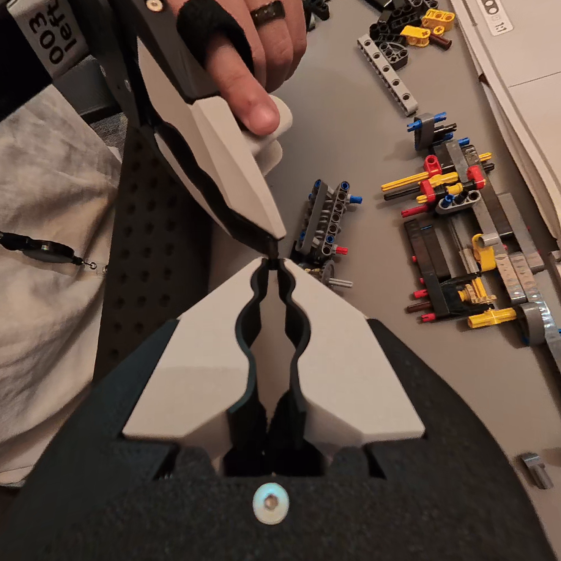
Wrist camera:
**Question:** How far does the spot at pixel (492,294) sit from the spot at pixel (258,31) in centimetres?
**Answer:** Approximately 19.5 centimetres

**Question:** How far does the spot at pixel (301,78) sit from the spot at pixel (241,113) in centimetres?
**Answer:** Approximately 17.6 centimetres

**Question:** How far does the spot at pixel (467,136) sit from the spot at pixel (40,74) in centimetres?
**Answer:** Approximately 26.6 centimetres

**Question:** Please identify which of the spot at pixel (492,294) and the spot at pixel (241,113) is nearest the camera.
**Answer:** The spot at pixel (241,113)

